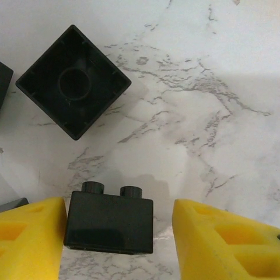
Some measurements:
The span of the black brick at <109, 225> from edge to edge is 1.9 cm.
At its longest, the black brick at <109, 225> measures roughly 3.0 cm.
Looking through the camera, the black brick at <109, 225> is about 7.9 cm away.
